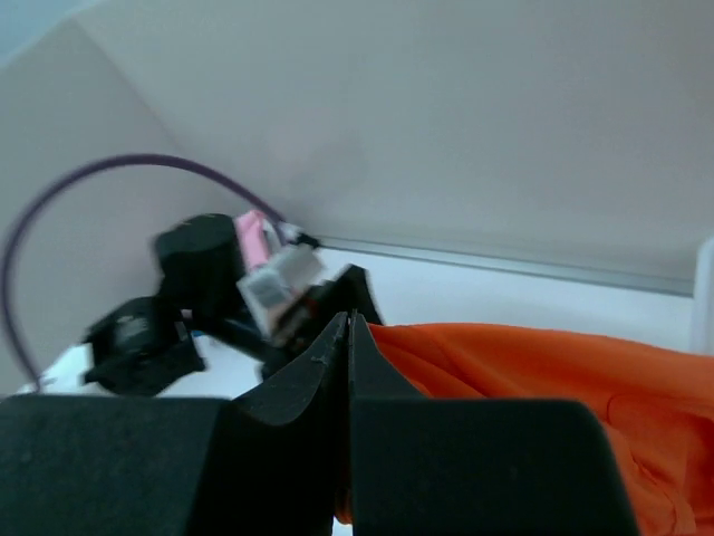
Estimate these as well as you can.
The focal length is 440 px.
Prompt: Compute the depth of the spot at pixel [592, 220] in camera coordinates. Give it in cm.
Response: about 62.6 cm

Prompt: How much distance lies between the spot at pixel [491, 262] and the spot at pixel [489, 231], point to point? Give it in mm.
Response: about 58 mm

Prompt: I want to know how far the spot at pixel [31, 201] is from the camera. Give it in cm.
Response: about 71.3 cm

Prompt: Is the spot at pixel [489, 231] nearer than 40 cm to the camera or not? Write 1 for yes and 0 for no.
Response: 0

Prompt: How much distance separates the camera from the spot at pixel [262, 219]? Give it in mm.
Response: about 884 mm

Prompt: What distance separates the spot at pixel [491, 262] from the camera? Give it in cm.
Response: about 76.6 cm

